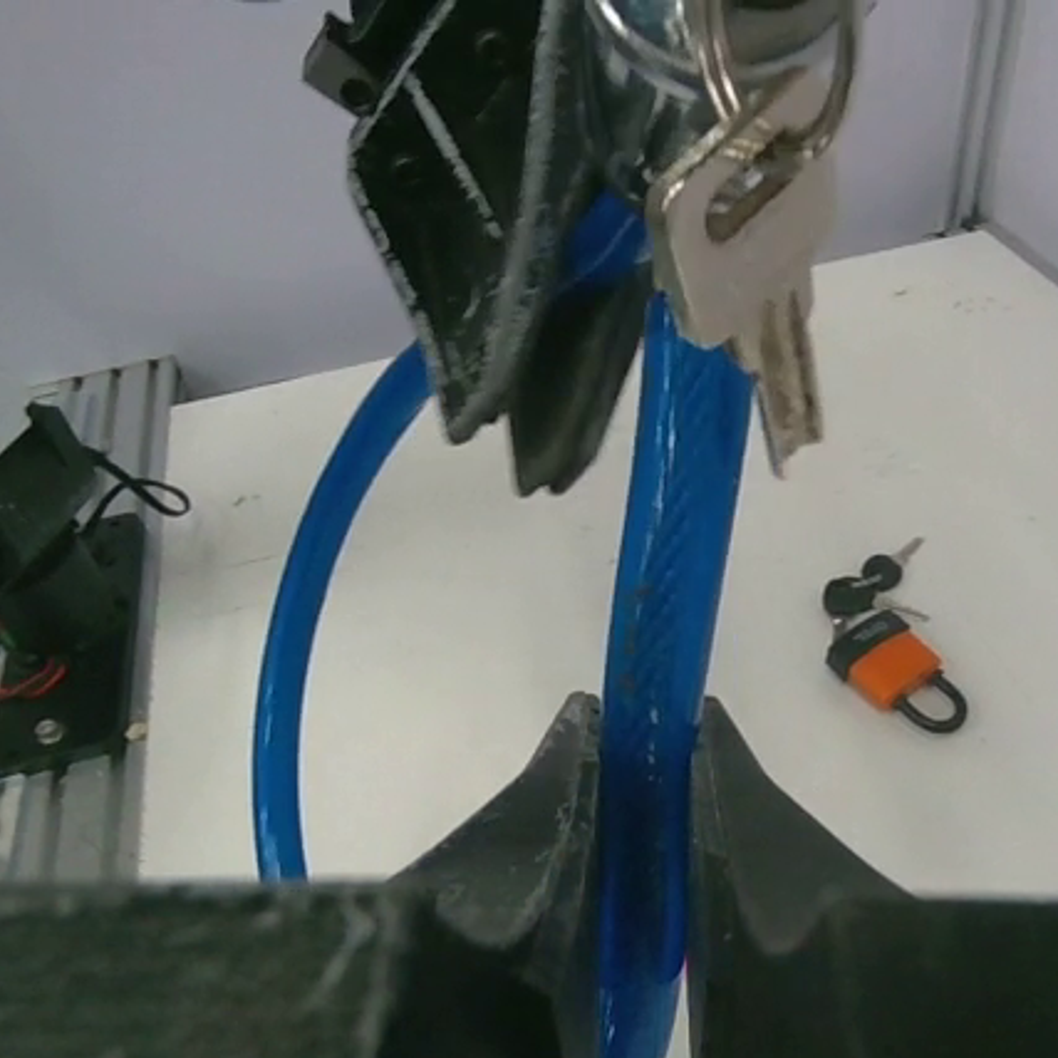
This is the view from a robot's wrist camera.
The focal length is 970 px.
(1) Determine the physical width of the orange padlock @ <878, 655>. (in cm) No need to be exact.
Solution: Probably around 4 cm.
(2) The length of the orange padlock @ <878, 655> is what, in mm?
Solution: 71 mm.
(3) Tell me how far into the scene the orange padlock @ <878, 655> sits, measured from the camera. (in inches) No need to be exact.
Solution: Somewhere near 19 in.
